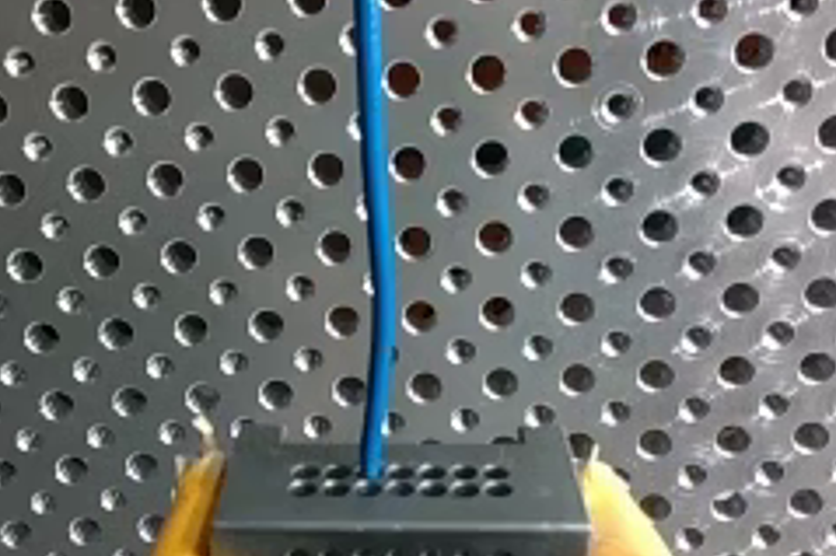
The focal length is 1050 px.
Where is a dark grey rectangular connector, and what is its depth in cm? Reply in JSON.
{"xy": [456, 533], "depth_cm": 11.2}
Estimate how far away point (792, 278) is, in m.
0.262
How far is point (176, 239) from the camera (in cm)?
26.7
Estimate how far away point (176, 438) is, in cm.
29.1
